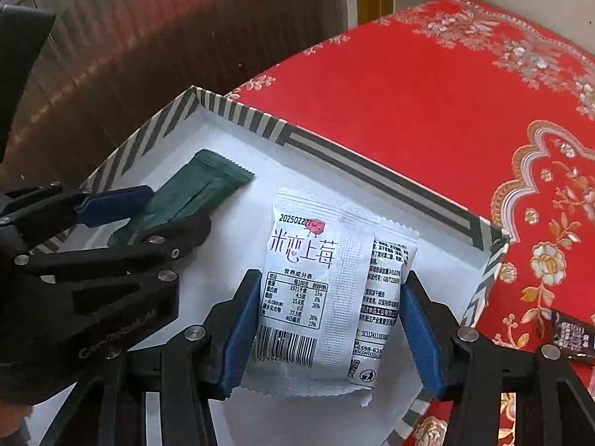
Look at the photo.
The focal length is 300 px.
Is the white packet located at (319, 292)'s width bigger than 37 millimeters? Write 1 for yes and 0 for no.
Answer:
1
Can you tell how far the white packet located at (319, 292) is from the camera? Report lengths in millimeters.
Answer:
102 millimeters.
